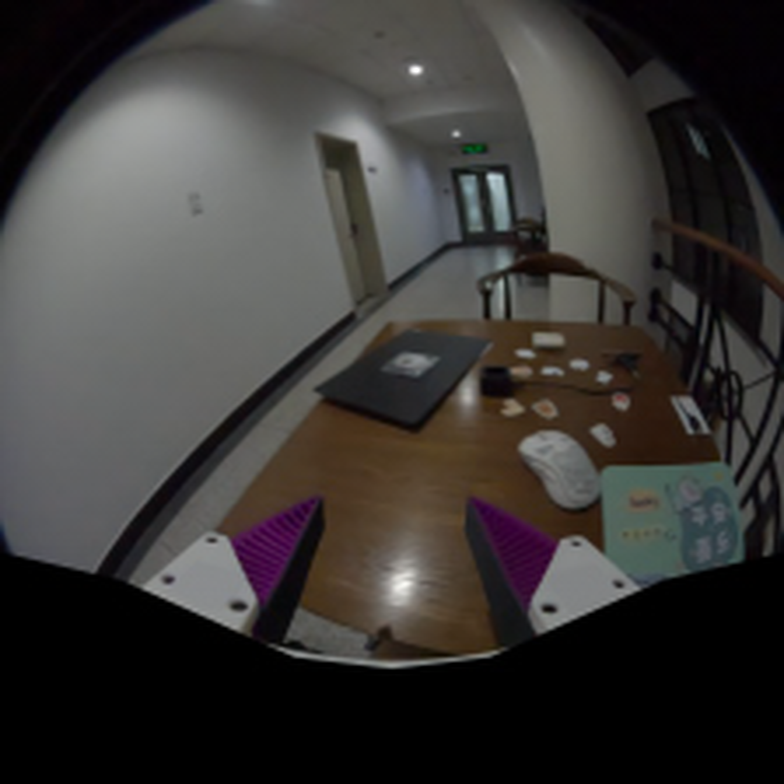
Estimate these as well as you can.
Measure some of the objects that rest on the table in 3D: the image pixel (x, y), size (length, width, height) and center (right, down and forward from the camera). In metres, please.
white computer mouse: [558, 460]; [0.109, 0.062, 0.043]; [0.193, 0.091, 0.304] m

